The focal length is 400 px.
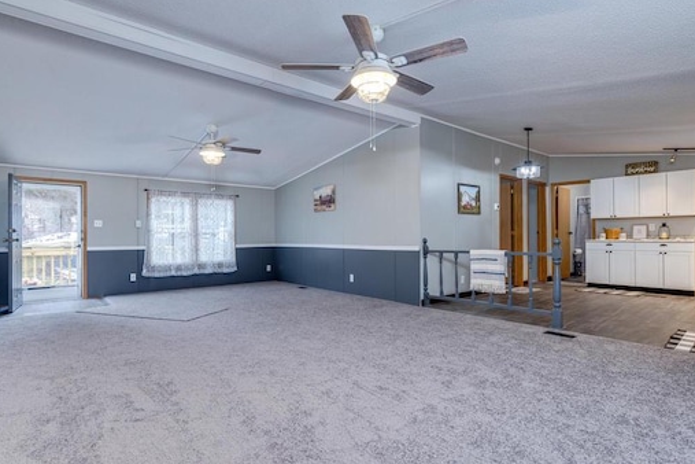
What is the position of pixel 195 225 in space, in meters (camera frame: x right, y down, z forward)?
(-3.05, -0.11, 8.05)

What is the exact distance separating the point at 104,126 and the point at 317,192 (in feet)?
12.1

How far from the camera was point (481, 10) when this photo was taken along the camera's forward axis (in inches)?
117

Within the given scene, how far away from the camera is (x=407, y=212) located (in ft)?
19.7

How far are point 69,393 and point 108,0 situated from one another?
9.12 feet

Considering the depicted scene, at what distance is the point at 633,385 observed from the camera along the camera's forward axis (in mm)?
2813

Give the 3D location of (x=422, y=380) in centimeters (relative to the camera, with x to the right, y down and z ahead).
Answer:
(55, 108, 290)

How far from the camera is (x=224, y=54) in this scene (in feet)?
12.4

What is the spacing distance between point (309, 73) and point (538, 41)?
86.5 inches

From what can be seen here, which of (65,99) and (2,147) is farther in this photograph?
(2,147)

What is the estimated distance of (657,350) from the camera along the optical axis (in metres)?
3.61

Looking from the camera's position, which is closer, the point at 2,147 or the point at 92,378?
the point at 92,378

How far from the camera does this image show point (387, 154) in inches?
252

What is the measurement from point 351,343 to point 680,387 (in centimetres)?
251

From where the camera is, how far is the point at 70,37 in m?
3.57

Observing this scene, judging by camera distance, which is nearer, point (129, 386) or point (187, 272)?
point (129, 386)

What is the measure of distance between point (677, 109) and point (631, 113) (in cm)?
44

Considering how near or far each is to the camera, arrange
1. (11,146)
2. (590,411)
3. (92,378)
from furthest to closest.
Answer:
1. (11,146)
2. (92,378)
3. (590,411)

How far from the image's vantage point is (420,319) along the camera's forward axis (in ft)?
16.3

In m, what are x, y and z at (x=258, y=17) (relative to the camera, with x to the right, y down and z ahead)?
(-0.69, -1.65, 3.15)

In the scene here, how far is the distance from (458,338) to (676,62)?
3.12m

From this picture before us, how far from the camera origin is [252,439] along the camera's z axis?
81.3 inches

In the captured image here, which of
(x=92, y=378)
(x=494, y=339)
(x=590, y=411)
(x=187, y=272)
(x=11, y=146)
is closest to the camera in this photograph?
(x=590, y=411)
